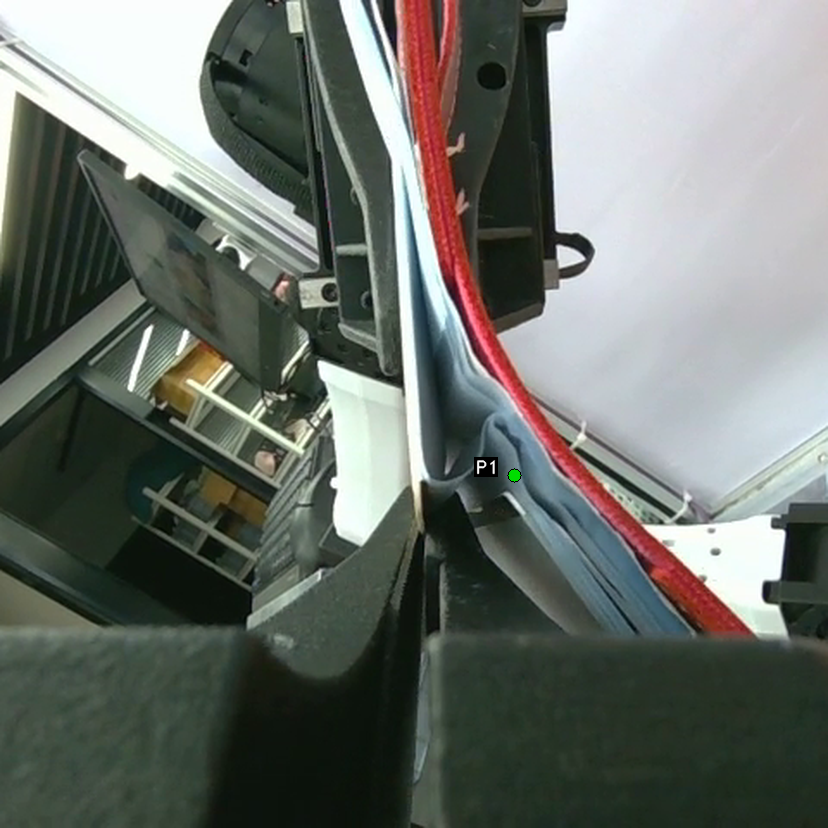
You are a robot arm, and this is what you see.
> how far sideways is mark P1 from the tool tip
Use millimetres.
15 mm right
